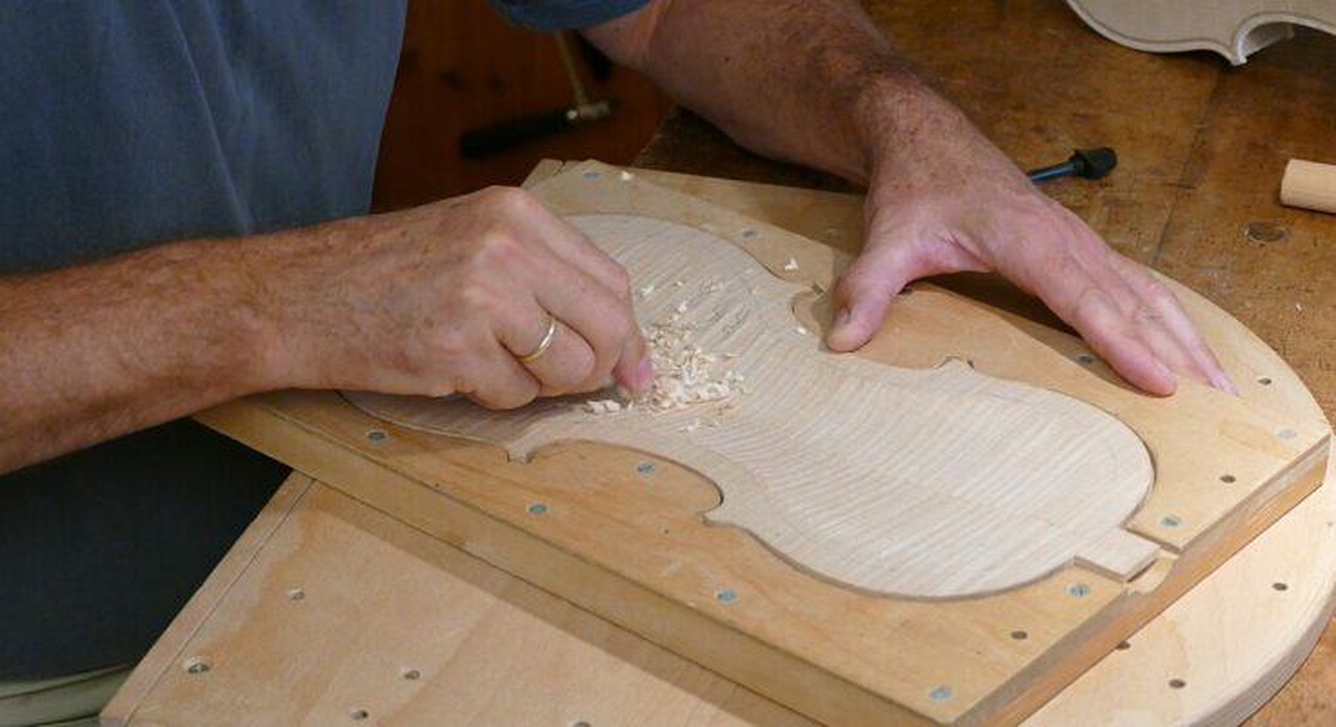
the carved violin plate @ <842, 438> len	0.34 m
